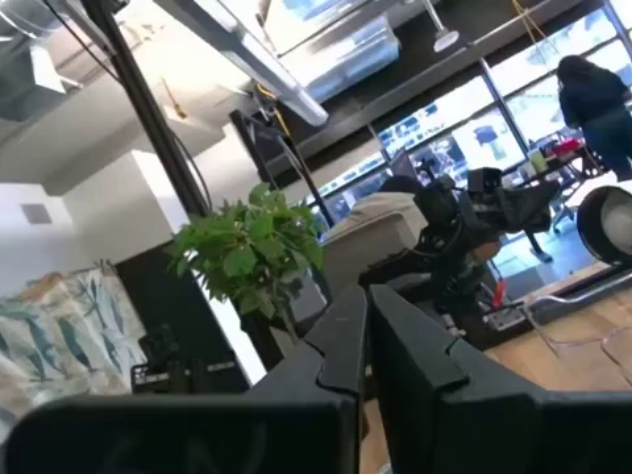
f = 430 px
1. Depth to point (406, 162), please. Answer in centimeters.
Looking through the camera, point (406, 162) is about 437.5 centimeters away.
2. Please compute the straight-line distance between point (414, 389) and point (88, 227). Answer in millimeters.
A string stretched from point (414, 389) to point (88, 227) would measure 4340 millimeters.
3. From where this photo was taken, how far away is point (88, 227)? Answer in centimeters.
Point (88, 227) appears at a camera distance of 390.0 centimeters.
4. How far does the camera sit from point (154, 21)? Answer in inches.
Looking through the camera, point (154, 21) is about 111.0 inches away.
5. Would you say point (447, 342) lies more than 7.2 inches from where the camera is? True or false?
false
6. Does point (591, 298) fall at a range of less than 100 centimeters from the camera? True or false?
true
